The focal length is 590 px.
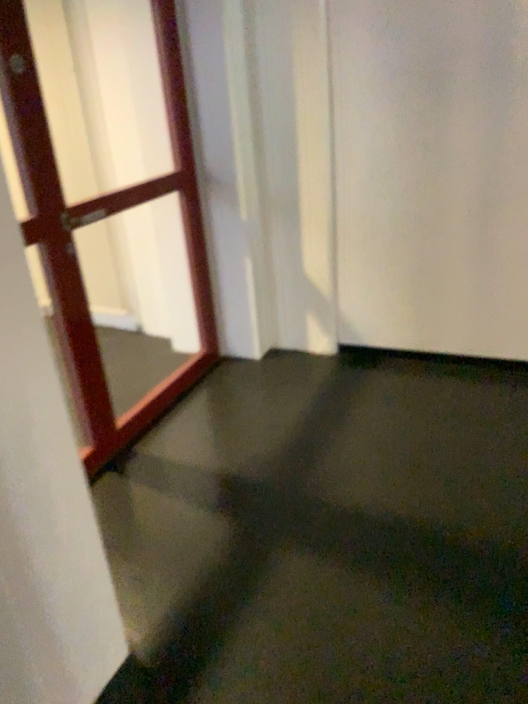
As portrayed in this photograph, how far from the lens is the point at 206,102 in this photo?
2.89m

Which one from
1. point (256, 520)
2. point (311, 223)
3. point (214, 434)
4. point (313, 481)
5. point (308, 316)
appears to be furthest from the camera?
point (308, 316)

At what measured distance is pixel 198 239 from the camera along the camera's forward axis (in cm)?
317

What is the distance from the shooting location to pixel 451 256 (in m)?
2.92

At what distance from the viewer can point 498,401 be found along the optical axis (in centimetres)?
291

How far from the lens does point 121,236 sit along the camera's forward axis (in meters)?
3.63

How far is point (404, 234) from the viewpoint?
9.75ft

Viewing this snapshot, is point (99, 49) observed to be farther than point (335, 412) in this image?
Yes

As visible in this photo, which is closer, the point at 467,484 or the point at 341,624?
the point at 341,624

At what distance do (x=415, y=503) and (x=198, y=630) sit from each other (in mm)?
926

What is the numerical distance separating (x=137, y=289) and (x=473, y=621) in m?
2.73

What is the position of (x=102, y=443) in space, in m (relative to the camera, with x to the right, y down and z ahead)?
(-0.70, 0.43, 2.57)

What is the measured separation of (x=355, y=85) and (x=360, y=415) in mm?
1554

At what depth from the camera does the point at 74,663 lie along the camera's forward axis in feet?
4.94

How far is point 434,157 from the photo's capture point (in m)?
2.77

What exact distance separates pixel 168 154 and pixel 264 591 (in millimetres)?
2137

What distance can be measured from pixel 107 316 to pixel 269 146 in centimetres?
162

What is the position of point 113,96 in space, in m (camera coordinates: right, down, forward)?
(-0.81, -1.35, 3.22)

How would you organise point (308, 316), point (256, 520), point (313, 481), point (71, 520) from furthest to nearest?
1. point (308, 316)
2. point (313, 481)
3. point (256, 520)
4. point (71, 520)

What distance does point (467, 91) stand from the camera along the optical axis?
2596 mm

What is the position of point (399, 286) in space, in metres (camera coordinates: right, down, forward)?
(0.71, -0.30, 3.10)

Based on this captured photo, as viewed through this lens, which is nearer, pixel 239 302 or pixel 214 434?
pixel 214 434

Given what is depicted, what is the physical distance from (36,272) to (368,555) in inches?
60.8
